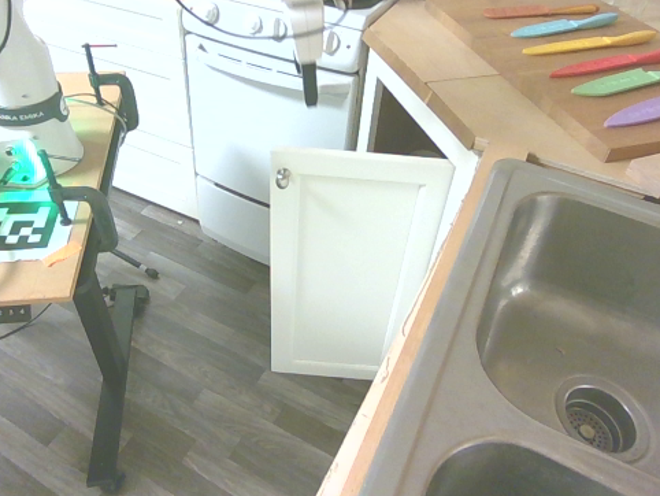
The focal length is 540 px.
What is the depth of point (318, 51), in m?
0.727
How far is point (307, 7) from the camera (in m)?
0.695
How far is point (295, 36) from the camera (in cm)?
70.9
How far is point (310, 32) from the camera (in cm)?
70.8
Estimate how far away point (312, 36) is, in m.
0.712
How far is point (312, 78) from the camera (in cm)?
80.5
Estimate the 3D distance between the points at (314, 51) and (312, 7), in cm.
5.8
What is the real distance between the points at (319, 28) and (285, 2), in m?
0.055
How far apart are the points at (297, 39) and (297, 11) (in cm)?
3.5
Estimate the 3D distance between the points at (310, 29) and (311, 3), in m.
0.033
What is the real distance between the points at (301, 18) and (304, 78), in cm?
12.1
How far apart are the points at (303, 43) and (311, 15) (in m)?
0.037
